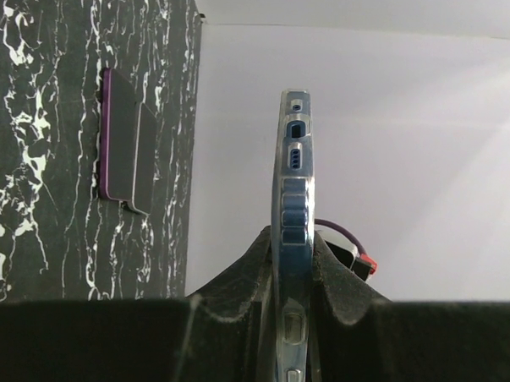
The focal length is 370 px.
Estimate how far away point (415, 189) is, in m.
0.834
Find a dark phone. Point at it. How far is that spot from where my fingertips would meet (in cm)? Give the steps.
Where the fingertips would meet: pixel (292, 238), depth ≈ 14.9 cm
Dark phone: pixel (146, 139), depth ≈ 50.2 cm
Forward = object depth - fingertip depth = 50.2 - 14.9 = 35.3 cm
Right of the fingertips ≈ -20.6 cm
Down from the fingertips ≈ -9.3 cm
Distance = √(forward² + right² + down²) = √(35.3² + (-20.6)² + (-9.3)²) = 41.9 cm
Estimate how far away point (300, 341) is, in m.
0.112
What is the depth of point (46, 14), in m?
0.298
